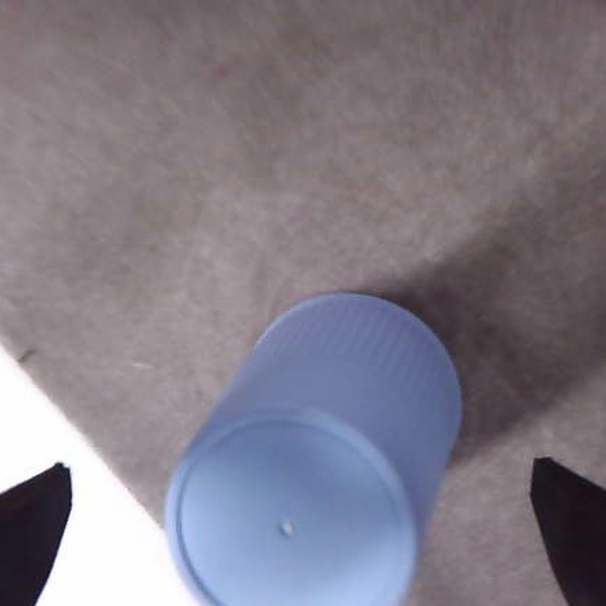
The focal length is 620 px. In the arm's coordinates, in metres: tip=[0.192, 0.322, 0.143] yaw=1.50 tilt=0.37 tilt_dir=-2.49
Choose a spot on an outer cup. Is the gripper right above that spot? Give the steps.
Outer cup: at (307, 481)
Where the gripper would land: (311, 473)
Gap right in the image ≈ -0.001 m
Gap up in the image ≈ -0.002 m
Image right, in the arm's axes = (cos(yaw), sin(yaw)) = (cos(1.50), sin(1.50)) = (0.071, 0.997)
Image up, in the arm's axes = (-sin(yaw), cos(yaw)) = (-0.997, 0.071)
Move = gap right * image right + gap up * image up = -0.001 * (0.071, 0.997) + (-0.002) * (-0.997, 0.071) = (0.002, -0.001) m
Goal = tip + move = (0.192, 0.322) + (0.002, -0.001) = (0.194, 0.321) m
Distance to move = sqrt(0.002^2 + (-0.001)^2) = 0.002 m
Lined up (within 0.02 m)? 0.002 < 0.02, so yes
